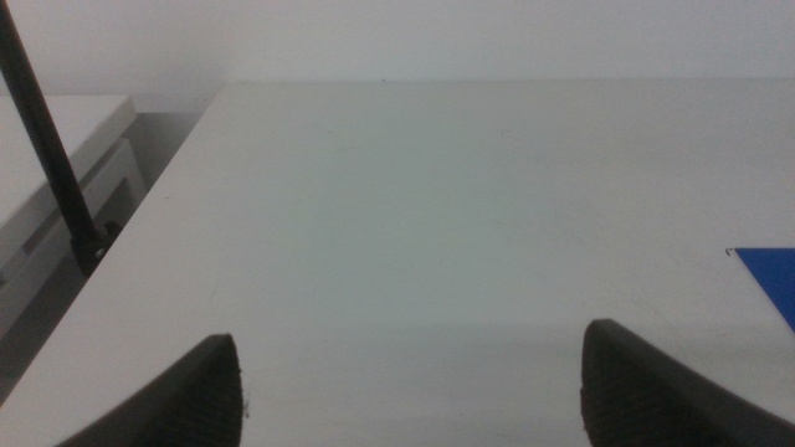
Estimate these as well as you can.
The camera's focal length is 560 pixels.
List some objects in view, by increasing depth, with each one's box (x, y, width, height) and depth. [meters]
1. blue flat sheet: [735, 248, 60, 84], 0.345 m
2. white side table: [0, 79, 795, 368], 0.355 m
3. black metal pole: [0, 0, 114, 274], 0.438 m
4. white side table: [0, 96, 145, 240], 0.439 m

